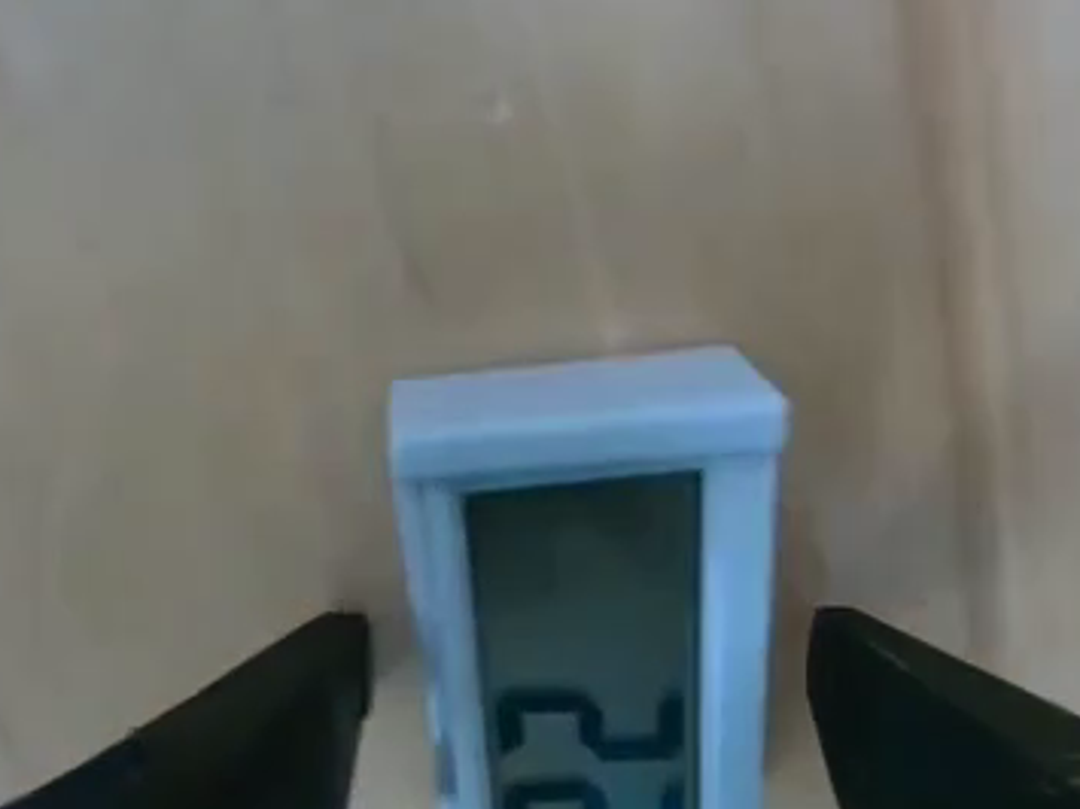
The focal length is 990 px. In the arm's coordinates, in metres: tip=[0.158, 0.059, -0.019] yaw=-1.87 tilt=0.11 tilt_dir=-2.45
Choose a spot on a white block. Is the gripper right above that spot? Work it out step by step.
White block: at (582, 649)
Where the gripper would land: (589, 645)
Gap right in the picture ~ -0.001 m
Gap up in the picture ~ 0.005 m
Picture right, in the arm's axes = (cos(yaw), sin(yaw)) = (cos(-1.87), sin(-1.87)) = (-0.295, -0.956)
Picture up, in the arm's axes = (-sin(yaw), cos(yaw)) = (0.956, -0.295)
Move = gap right * picture right + gap up * picture up = -0.001 * (-0.295, -0.956) + 0.005 * (0.956, -0.295) = (0.005, -0.001) m
Target = tip + move = (0.158, 0.059) + (0.005, -0.001) = (0.163, 0.058) m
Length of the move = sqrt(0.005**2 + (-0.001)**2) = 0.005 m
Lined up (within 0.02 m)? 0.005 < 0.02, so yes
